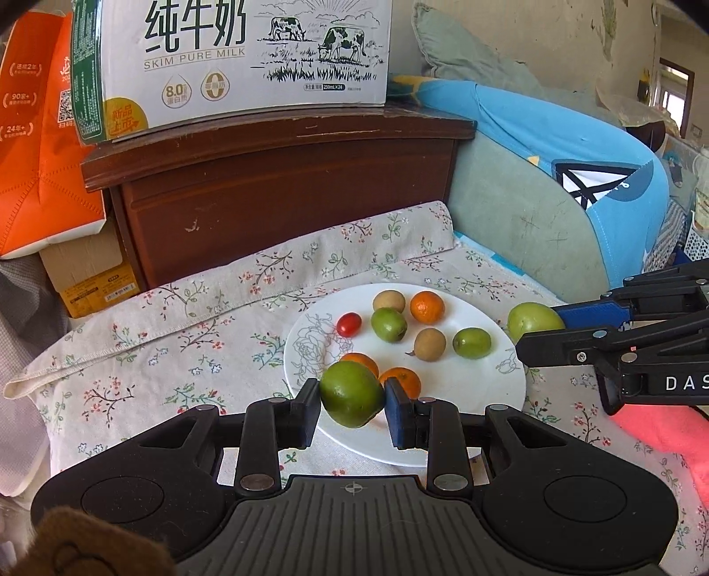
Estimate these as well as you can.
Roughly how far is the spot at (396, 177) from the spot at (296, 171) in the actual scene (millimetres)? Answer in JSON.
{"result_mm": 145}
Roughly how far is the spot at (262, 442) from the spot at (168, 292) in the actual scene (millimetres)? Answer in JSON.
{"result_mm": 264}
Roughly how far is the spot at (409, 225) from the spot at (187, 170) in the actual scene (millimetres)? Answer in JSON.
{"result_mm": 273}
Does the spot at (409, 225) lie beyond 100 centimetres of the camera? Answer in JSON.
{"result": false}
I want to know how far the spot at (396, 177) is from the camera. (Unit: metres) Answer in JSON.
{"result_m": 0.405}
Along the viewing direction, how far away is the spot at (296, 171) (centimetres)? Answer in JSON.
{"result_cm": 32.2}
